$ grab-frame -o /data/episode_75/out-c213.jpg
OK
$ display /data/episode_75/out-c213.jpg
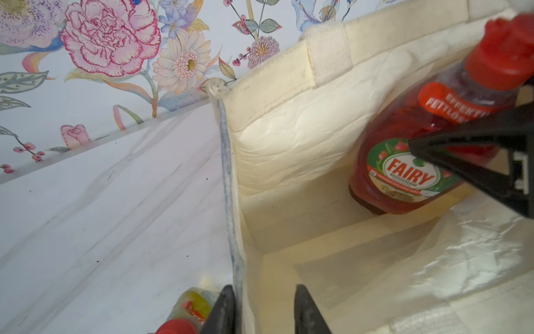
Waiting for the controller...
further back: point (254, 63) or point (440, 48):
Point (254, 63).
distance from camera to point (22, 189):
41 cm.
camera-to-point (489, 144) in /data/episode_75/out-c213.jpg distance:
13 cm.
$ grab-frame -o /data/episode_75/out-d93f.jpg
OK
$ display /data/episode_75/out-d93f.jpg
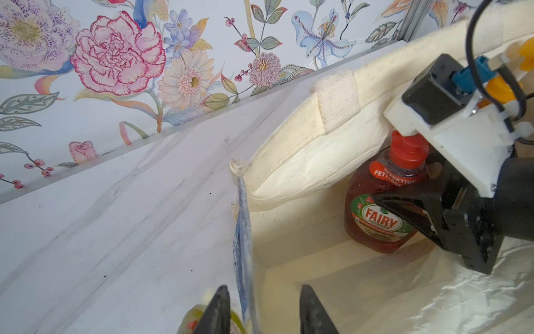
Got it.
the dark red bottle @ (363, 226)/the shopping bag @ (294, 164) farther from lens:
The dark red bottle.
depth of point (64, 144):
45 cm.
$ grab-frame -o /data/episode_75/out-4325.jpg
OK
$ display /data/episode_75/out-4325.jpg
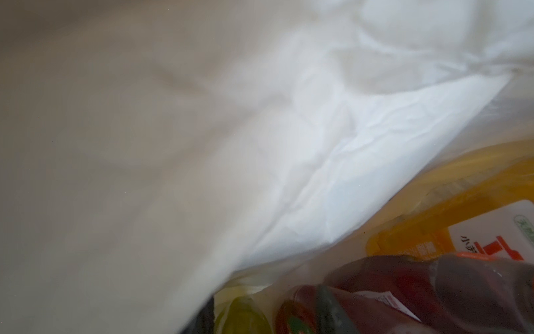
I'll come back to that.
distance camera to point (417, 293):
12 cm.
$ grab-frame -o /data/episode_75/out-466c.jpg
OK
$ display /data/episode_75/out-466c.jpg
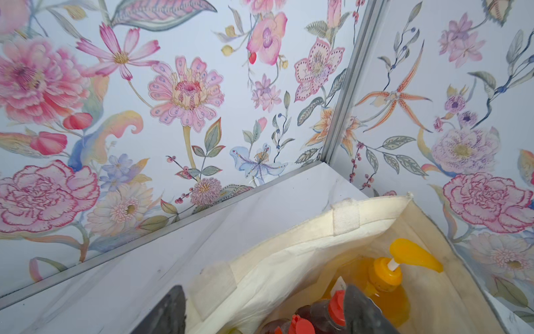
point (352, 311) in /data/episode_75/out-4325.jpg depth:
10 cm.
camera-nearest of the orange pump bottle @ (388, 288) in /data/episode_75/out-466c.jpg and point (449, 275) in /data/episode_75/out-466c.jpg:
Point (449, 275) in /data/episode_75/out-466c.jpg.
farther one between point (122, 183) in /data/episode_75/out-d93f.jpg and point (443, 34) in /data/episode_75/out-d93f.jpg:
Point (122, 183) in /data/episode_75/out-d93f.jpg.
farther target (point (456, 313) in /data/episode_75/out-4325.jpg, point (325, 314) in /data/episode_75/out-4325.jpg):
Point (456, 313) in /data/episode_75/out-4325.jpg.
